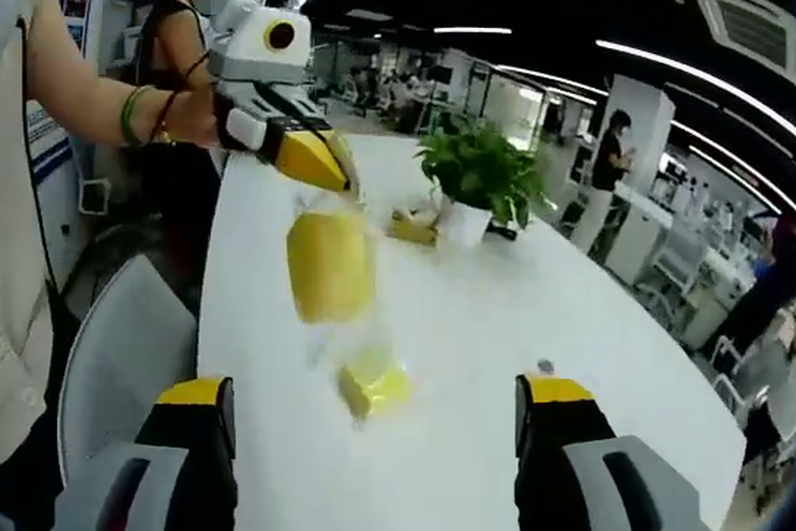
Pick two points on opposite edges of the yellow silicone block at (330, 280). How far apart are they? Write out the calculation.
Physical size: about 6.6 cm
Opposite edges: (327, 214), (333, 321)
Size in the image = sqrt((333 - 327)^2 + (321 - 214)^2) = 107 px
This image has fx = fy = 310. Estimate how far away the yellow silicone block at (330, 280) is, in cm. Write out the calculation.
Depth = focal length * physical size / size in the image = 310 * 6.6 / 107 = 19.1 cm
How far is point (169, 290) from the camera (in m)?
0.415
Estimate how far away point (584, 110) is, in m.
3.963
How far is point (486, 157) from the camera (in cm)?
68.9
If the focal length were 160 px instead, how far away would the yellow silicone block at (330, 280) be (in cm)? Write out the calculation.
Depth = focal length * physical size / size in the image = 160 * 6.6 / 107 = 9.9 cm
